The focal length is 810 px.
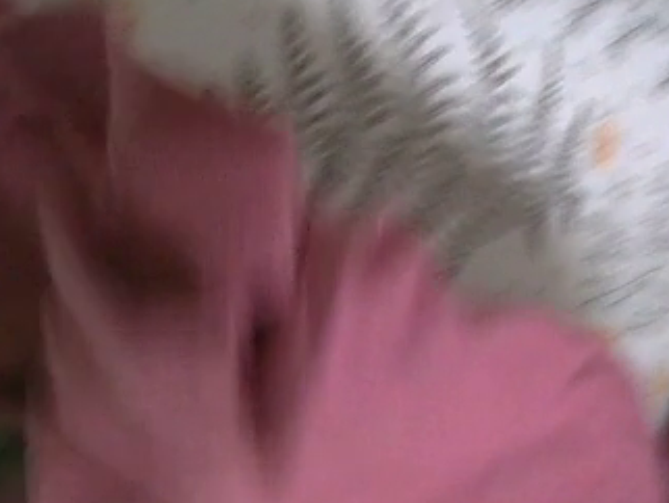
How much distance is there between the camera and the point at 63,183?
0.183m

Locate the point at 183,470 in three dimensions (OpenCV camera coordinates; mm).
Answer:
(-34, 49, 184)

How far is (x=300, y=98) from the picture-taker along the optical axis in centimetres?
23.8

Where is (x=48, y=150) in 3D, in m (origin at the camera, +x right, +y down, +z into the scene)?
(-0.062, -0.022, 0.186)

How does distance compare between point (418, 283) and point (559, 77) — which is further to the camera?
point (559, 77)

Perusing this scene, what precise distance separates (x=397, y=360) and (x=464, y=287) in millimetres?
69

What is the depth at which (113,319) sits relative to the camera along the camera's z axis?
174 millimetres

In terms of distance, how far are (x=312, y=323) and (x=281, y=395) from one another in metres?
0.019

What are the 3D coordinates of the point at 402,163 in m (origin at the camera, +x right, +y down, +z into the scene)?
(0.022, -0.028, 0.257)

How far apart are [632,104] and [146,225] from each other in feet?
0.692

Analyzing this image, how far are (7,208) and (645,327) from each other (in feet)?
0.810

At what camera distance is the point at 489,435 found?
242 mm

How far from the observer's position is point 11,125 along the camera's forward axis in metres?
0.186

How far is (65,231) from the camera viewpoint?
17.9cm

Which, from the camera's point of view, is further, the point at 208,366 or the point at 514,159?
the point at 514,159

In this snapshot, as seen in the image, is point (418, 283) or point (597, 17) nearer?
point (418, 283)

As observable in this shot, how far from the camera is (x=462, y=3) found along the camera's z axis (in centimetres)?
26.5

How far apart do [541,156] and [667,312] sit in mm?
100

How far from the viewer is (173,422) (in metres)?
0.180

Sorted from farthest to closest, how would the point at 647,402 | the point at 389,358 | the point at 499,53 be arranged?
1. the point at 647,402
2. the point at 499,53
3. the point at 389,358

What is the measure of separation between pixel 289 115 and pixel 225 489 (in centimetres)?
10.6

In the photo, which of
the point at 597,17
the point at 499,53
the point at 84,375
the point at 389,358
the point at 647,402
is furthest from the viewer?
the point at 647,402

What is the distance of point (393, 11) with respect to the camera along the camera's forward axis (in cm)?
25.2
